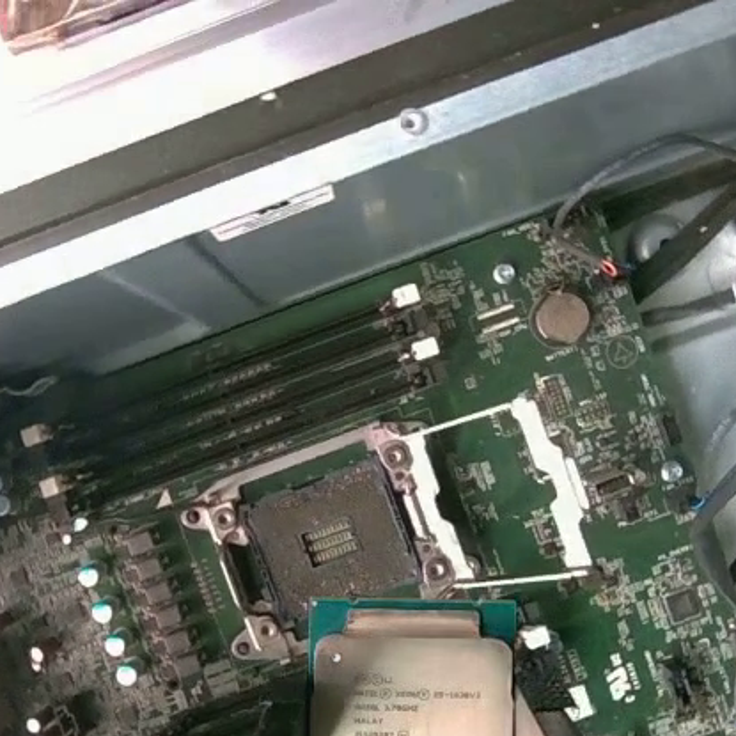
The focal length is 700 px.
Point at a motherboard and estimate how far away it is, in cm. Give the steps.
Position in the image: (449, 426)
Opposite edges: (14, 705), (691, 474)
Span in the image = √((691 - 14)² + (705 - 474)²) = 715 px
Real span ≈ 28.6 cm
Distance = focal length × real span / span in the image = 700 × 28.6 / 715 = 28.0 cm
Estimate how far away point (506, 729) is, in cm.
14.6
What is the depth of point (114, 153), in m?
0.123
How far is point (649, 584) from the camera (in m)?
0.278
